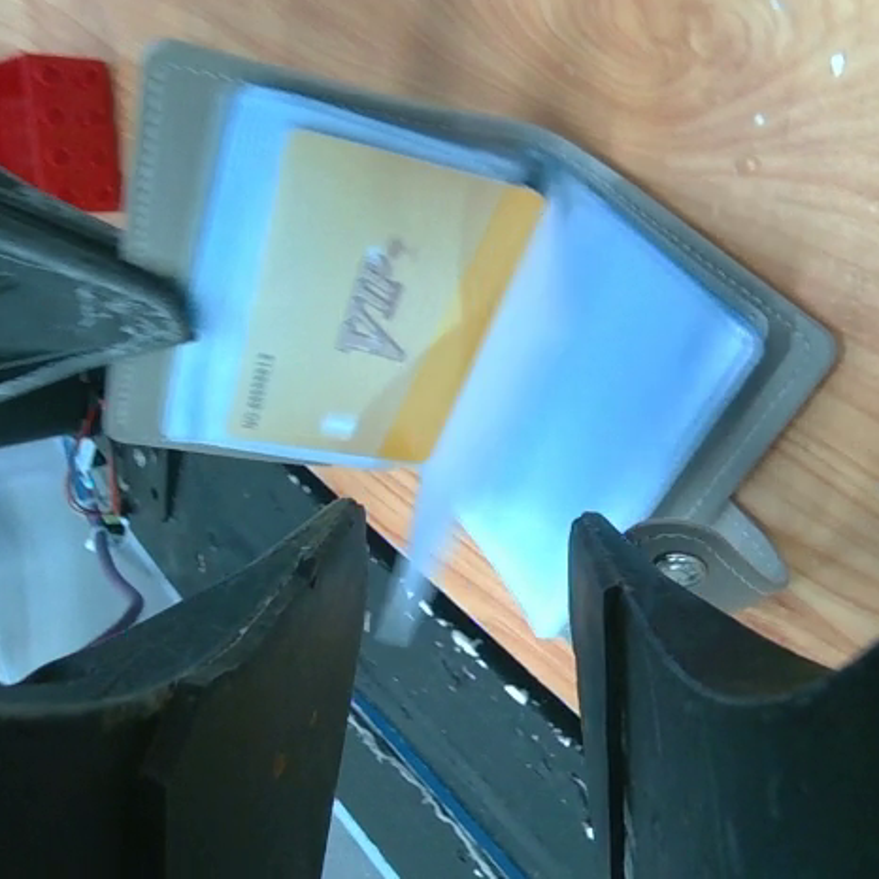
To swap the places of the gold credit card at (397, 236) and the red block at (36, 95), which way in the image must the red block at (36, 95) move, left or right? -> right
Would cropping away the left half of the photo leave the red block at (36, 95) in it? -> no
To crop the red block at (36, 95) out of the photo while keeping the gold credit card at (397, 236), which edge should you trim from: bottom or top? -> top
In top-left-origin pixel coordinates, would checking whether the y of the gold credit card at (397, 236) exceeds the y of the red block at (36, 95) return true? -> yes
